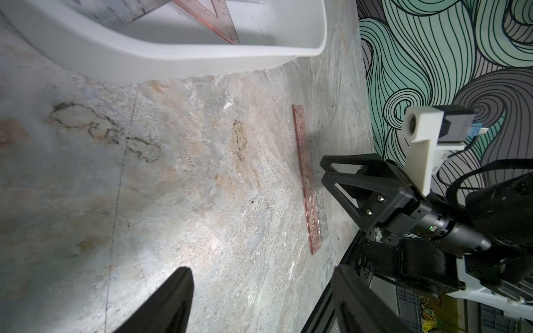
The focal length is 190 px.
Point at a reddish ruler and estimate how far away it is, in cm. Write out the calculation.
Pixel: (302, 142)
Edges: (298, 105), (316, 250)
Size in pixels = sqrt((316 - 298)^2 + (250 - 105)^2) = 146 px
Real size ≈ 21.0 cm
Depth = focal length * real size / size in pixels = 190 * 21.0 / 146 = 27.3 cm
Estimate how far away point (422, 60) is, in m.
0.516
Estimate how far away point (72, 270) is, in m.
0.102
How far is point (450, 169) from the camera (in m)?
0.546
